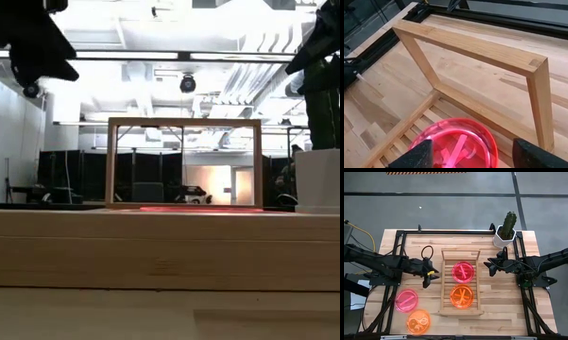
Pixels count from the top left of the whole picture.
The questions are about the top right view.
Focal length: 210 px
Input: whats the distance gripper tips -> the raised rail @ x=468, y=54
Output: 5.3 in
